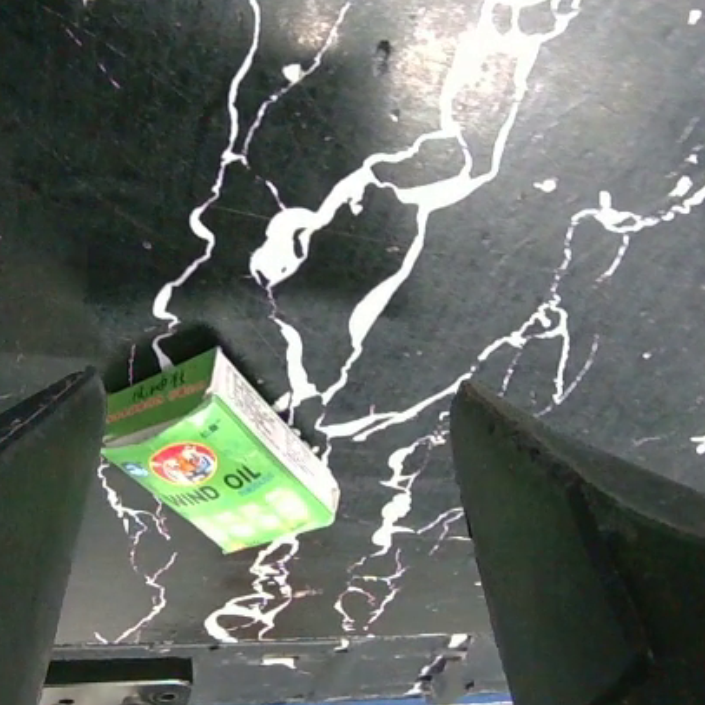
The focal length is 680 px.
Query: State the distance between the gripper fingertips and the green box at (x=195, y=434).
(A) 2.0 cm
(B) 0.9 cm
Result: (A) 2.0 cm
